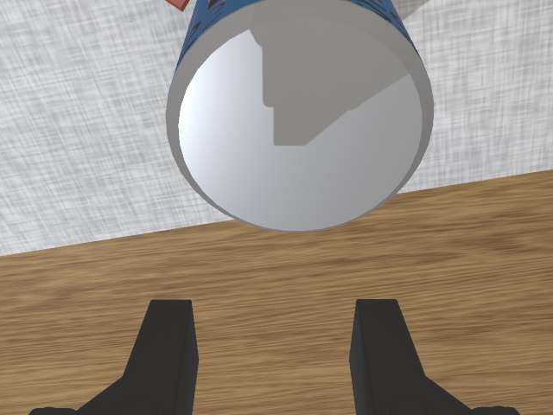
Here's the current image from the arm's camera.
The z-distance from the camera to the point at x=390, y=179 is 165 mm.
The camera is separated from the can at x=298, y=110 by 151 mm.
A string stretched from the point at x=390, y=179 to the can at x=298, y=110 would measure 35 mm.
Of the point at x=208, y=281 and the point at x=339, y=19, the camera is closer to the point at x=339, y=19.
The actual distance between the point at x=339, y=19 and the point at x=521, y=321 is close to 299 mm.
The point at x=208, y=281 and the point at x=165, y=135 sit about 104 mm from each other.
Relative to the camera, the point at x=521, y=321 sits at a depth of 372 mm.
The point at x=165, y=135 is at a depth of 281 mm.
